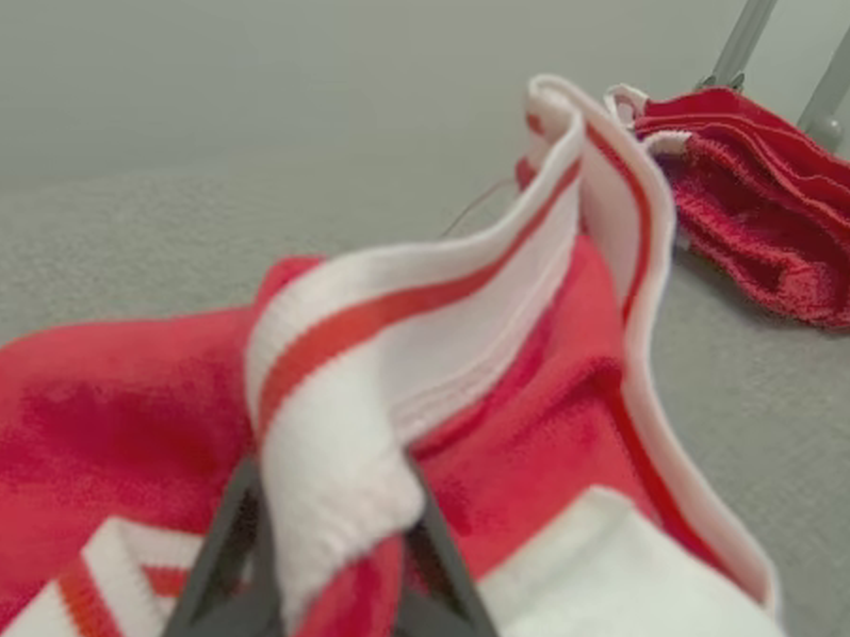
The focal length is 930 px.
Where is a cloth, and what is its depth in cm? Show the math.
Location: (830, 236)
Opposite edges: (771, 307), (835, 157)
Size in the image = sqrt((835 - 771)**2 + (307 - 157)**2) = 163 px
Real size ~ 6.3 cm
Depth = focal length * real size / size in the image = 930 * 6.3 / 163 = 35.9 cm
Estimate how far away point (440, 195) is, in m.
0.408
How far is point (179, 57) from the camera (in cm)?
66.1
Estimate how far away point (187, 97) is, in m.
0.688
